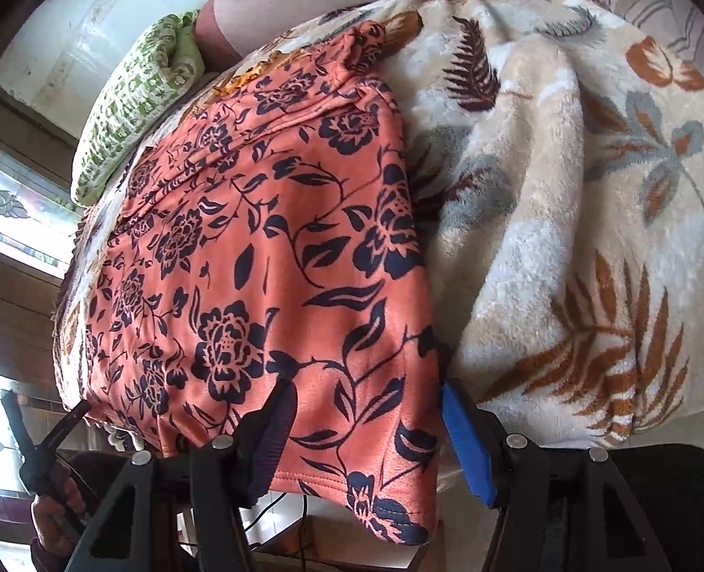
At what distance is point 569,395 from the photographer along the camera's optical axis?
0.101 metres

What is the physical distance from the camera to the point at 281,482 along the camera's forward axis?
167 mm

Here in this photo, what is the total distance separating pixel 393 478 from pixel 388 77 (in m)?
0.315

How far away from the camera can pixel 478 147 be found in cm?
15.2

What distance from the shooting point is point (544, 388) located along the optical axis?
0.103m

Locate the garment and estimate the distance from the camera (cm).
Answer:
[264,254], 18.6 cm

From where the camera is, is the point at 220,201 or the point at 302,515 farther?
the point at 302,515

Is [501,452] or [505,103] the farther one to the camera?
[505,103]

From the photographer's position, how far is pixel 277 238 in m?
0.175

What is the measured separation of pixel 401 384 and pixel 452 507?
479 mm

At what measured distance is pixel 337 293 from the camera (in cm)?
15.9

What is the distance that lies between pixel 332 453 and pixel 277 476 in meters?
0.059

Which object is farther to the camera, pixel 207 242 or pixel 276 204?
pixel 207 242

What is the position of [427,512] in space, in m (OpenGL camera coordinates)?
(0.031, -0.097, -0.097)

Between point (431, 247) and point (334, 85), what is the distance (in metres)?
0.200

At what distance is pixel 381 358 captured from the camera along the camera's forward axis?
131mm

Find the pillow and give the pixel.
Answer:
(130, 109)

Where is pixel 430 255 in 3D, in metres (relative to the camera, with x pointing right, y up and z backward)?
(0.038, 0.015, -0.141)

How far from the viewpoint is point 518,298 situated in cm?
10.9
